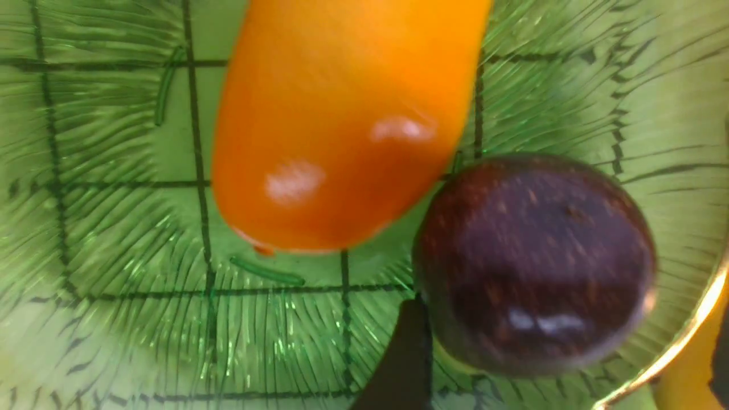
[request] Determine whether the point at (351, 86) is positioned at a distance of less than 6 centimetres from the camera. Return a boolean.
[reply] false
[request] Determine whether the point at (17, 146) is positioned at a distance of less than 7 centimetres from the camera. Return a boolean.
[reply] false
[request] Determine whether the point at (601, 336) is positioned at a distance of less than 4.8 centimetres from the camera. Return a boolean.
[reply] false
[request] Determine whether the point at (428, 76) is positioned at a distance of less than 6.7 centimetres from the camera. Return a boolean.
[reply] false
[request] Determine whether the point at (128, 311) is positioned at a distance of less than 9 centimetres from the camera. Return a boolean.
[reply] false
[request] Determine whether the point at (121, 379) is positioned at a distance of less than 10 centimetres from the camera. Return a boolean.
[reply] false
